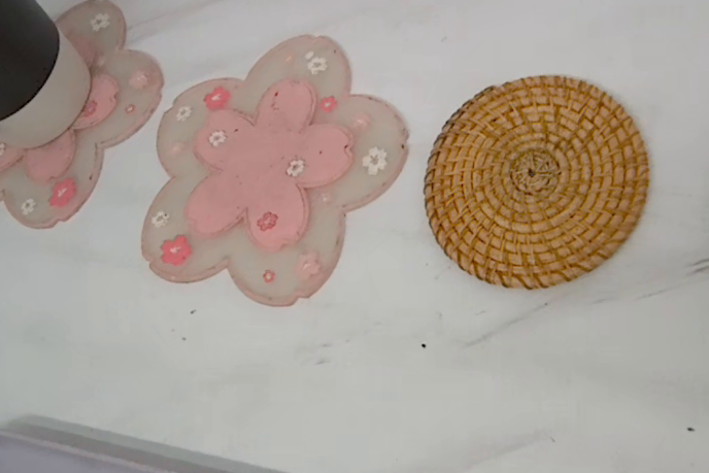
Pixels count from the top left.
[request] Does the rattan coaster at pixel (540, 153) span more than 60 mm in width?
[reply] yep
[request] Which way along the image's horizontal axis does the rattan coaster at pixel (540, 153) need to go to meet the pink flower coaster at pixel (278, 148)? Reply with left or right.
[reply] left
